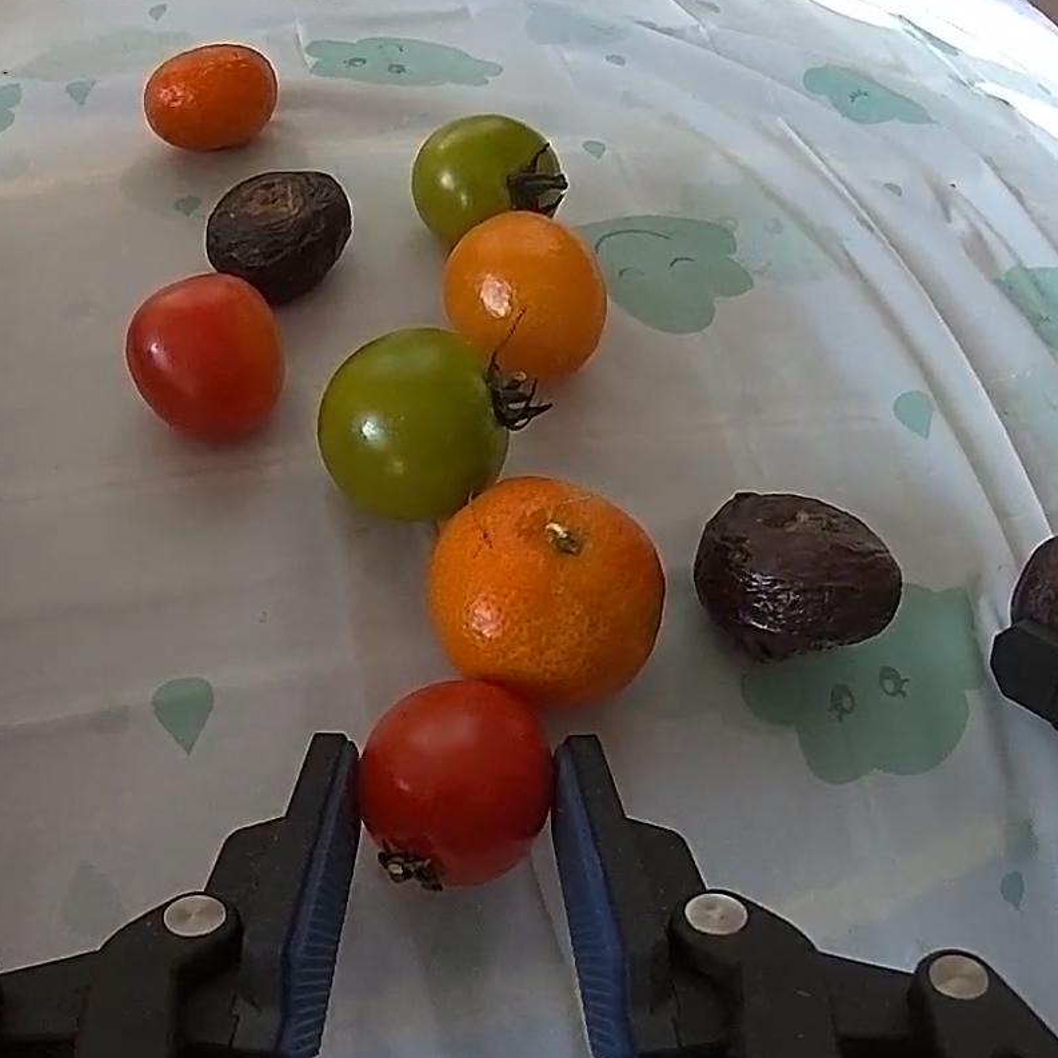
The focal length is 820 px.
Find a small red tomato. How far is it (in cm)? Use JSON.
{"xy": [459, 765], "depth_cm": 11.2}
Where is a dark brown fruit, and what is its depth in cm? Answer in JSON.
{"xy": [793, 578], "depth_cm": 13.8}
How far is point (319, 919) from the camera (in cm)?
8.4
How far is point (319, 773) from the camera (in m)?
0.107
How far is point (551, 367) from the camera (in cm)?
16.8
